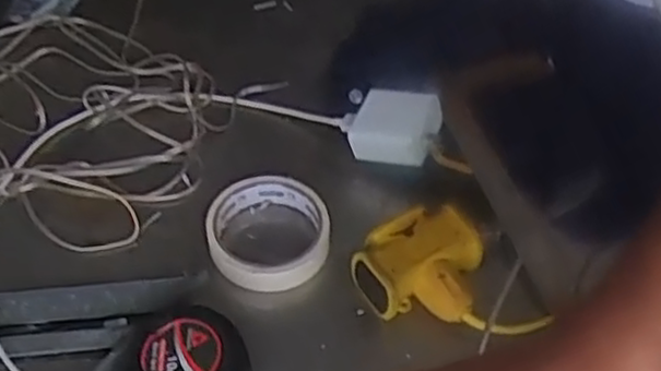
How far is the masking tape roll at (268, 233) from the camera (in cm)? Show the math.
Opposite edges: (205, 233), (330, 233)
True size ≈ 9.3 cm
Size in pixels = 330 - 205 = 125 px
Focal length ≈ 790 px
Distance from the camera = focal length × true size / size in pixels = 790 × 9.3 / 125 = 58.8 cm
